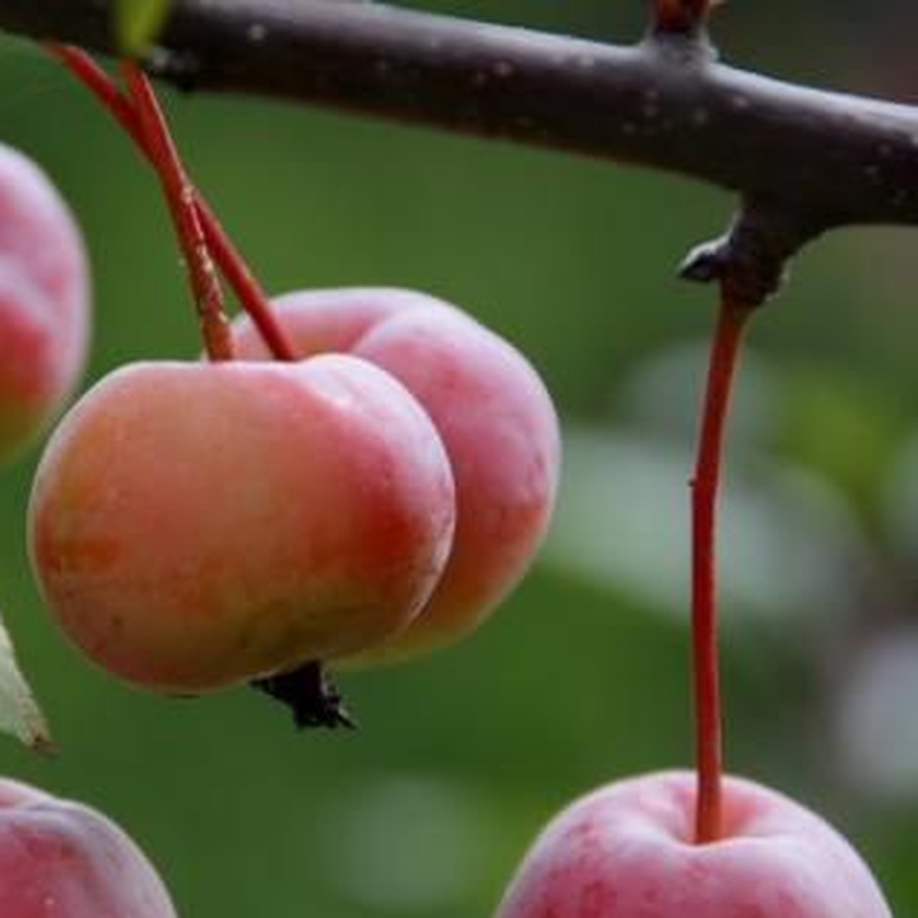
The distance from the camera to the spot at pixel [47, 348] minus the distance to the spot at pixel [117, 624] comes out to three inches.
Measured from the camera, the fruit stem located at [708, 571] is thirteen inches away.
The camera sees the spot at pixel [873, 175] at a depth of twelve inches.
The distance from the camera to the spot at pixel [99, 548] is twelve inches.
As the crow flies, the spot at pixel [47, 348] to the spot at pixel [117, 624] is three inches.
